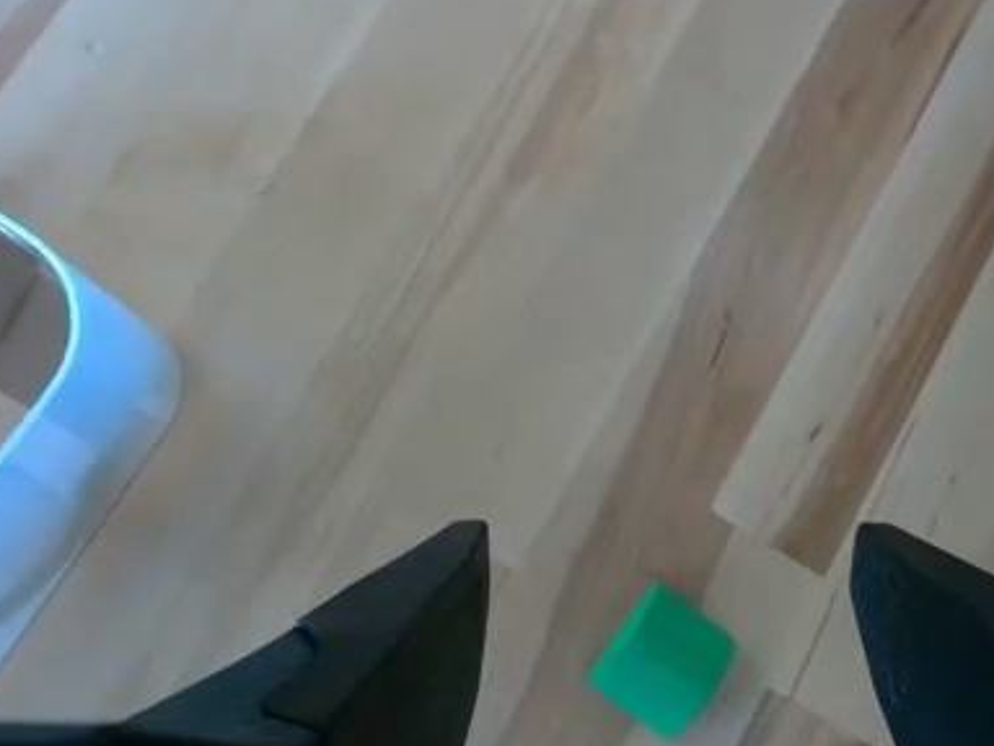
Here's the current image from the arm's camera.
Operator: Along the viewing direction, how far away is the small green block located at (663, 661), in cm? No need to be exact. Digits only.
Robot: 25
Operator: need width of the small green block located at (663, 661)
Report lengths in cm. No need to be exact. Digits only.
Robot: 3
